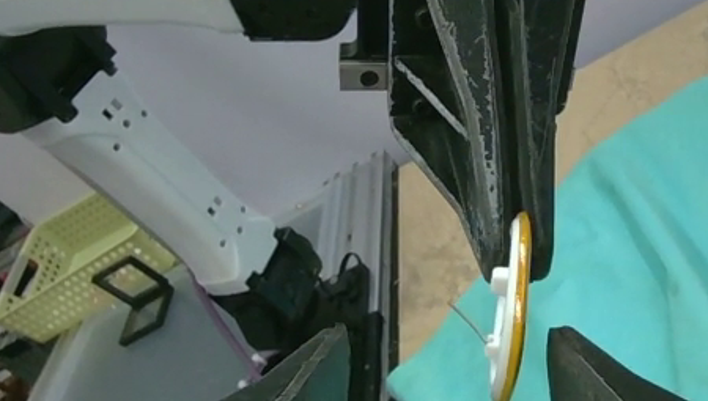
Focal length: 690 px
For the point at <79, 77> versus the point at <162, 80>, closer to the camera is the point at <79, 77>.
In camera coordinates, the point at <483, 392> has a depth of 538 millimeters.
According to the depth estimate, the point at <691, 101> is 592 millimeters from the camera.
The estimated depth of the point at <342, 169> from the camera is 912 millimeters.
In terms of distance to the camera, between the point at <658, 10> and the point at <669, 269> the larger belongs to the point at <658, 10>.
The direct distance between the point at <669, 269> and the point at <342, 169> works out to 503 millimeters.
